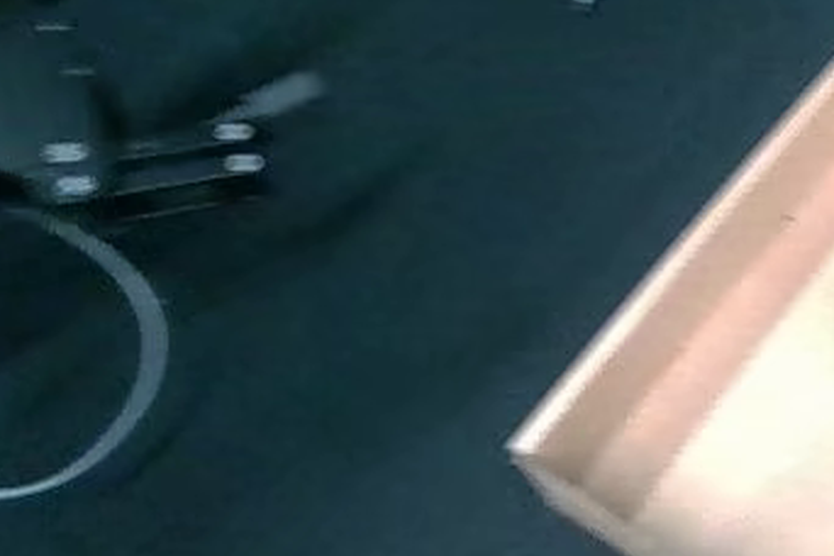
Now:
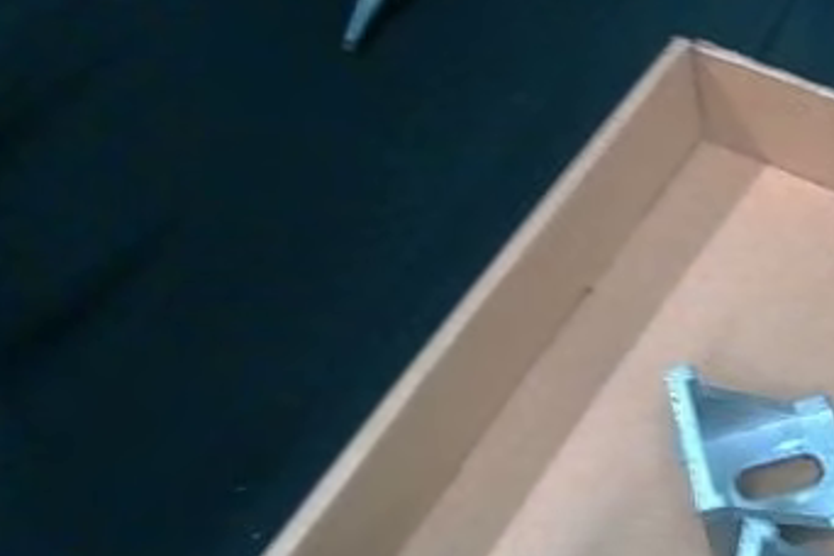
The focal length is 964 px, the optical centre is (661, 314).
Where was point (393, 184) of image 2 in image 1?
[619, 123]
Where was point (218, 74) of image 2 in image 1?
[465, 24]
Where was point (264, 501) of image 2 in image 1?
[524, 362]
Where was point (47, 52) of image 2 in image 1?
out of view
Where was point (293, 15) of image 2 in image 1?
out of view
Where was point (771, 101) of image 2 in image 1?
out of view
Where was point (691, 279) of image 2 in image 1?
out of view
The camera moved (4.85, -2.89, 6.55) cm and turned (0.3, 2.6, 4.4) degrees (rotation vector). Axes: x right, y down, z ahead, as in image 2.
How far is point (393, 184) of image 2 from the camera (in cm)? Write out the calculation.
Match in image 1: (619, 123)
Lens distortion: small
Corrected for the turn = (619, 123) rotated by (-0.3, -2.6, -4.4) degrees = (561, 133)
Shift in x = 561 - 393 = 168 px
Pixels from centre = 561 - 661 = -100 px
Depth = (focal length * move right - pixels from centre * move ahead) / shift = (964 * 4.85 - (-100) * 6.55) / 168 = (4675.4 - (-655)) / 168 = 5330.4 / 168 = 31.7 cm
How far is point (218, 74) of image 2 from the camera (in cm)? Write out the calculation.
Match in image 1: (465, 24)
Lens distortion: small
Corrected for the turn = (465, 24) rotated by (-0.3, -2.6, -4.4) degrees = (398, 44)
Shift in x = 398 - 218 = 180 px
Pixels from centre = 398 - 661 = -263 px
Depth = (focal length * move right - pixels from centre * move ahead) / shift = (964 * 4.85 - (-263) * 6.55) / 180 = (4675.4 - (-1722.65)) / 180 = 6398.05 / 180 = 35.5 cm
